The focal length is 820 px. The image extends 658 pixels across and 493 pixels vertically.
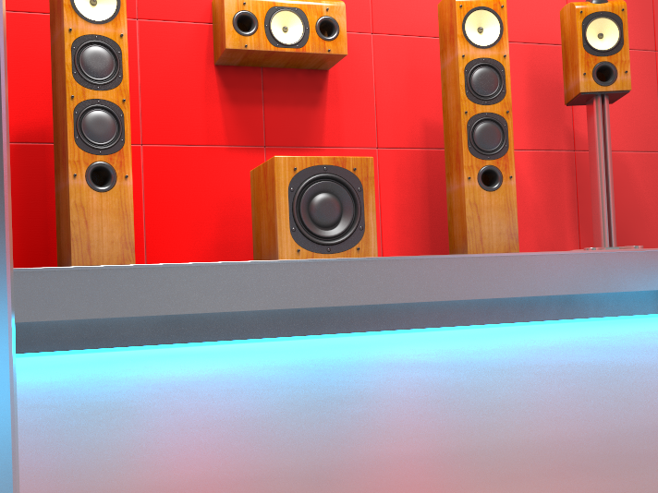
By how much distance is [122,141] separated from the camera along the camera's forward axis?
270 cm

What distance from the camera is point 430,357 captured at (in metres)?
1.79

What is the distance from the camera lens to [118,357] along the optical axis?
2152mm

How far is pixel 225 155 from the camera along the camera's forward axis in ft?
10.9

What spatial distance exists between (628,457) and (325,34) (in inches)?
117

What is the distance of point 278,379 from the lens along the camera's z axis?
1481 mm

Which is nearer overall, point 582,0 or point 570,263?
point 570,263

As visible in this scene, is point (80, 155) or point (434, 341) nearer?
point (434, 341)

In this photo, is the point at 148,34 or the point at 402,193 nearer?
the point at 148,34

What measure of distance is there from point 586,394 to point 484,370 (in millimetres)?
359

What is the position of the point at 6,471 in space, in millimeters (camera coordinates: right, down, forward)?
(-95, 66, 239)

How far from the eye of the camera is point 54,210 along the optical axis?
3.09 meters

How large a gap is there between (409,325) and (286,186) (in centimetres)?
66

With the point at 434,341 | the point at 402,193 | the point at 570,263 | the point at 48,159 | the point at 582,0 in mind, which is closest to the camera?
the point at 434,341

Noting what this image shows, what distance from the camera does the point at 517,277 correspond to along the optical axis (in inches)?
111

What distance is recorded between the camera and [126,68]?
2.69 metres

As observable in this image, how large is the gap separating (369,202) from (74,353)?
3.61 ft

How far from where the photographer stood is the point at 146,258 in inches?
126

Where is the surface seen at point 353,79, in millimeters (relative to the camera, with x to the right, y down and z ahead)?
(105, -715, 3525)

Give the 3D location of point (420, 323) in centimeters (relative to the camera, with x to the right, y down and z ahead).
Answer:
(33, 27, 291)

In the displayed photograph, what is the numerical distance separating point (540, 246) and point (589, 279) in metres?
0.87

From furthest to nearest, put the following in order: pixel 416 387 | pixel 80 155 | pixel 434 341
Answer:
pixel 80 155 > pixel 434 341 > pixel 416 387

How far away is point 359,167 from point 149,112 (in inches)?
37.0
